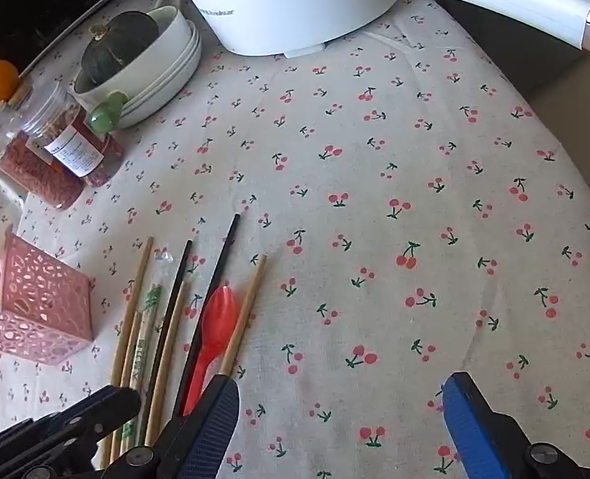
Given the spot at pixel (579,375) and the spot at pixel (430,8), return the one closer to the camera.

The spot at pixel (579,375).

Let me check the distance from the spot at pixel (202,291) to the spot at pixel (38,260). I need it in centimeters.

Approximately 14.7 cm.

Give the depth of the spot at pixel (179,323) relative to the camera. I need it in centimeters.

Approximately 25.6 cm.

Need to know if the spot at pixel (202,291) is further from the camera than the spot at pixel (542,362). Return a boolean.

True

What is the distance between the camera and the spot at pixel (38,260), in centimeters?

Approximately 26.0 cm.

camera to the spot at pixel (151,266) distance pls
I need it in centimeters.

Approximately 29.3 cm.

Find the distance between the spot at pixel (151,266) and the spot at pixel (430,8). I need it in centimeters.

Approximately 36.8 cm.

